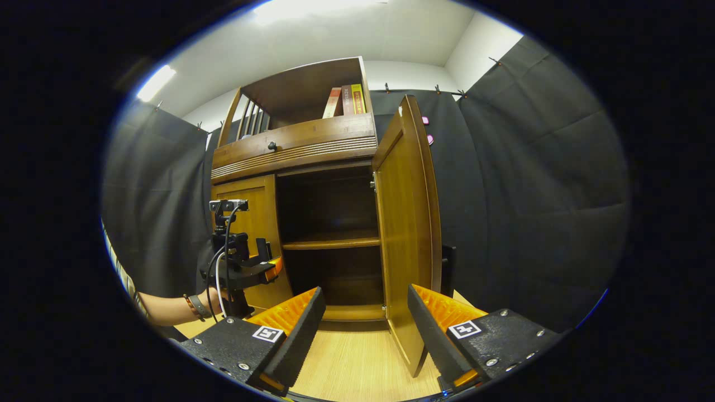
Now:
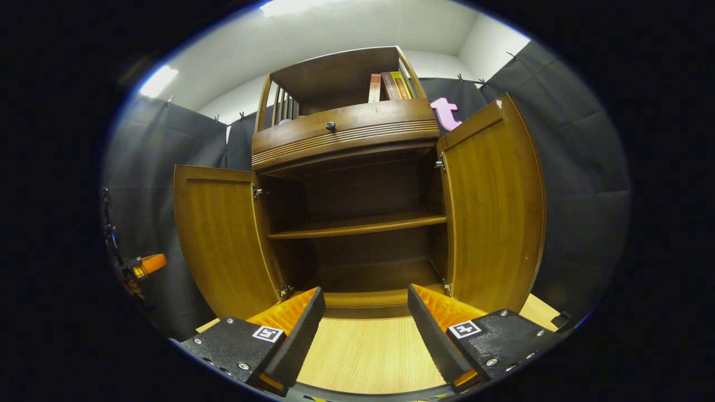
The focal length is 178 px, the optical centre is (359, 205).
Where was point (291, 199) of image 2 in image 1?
hidden
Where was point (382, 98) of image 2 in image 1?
[336, 113]
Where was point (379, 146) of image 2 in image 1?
[313, 164]
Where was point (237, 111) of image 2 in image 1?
[219, 119]
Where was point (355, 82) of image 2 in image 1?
[320, 96]
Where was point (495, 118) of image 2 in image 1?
[398, 130]
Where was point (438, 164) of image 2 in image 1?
[372, 183]
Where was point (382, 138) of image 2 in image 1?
[317, 157]
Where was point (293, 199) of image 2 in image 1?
hidden
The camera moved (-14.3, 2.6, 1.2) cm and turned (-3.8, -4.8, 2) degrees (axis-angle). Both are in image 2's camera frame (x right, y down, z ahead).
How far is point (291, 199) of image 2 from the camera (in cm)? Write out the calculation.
Same point in image 1: hidden, so can't triangulate
Estimated depth: about 73.2 cm
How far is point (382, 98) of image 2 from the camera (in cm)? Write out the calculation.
Same point in image 1: (336, 113)
Lens distortion: too large to triangulate
Estimated depth: about 60.4 cm
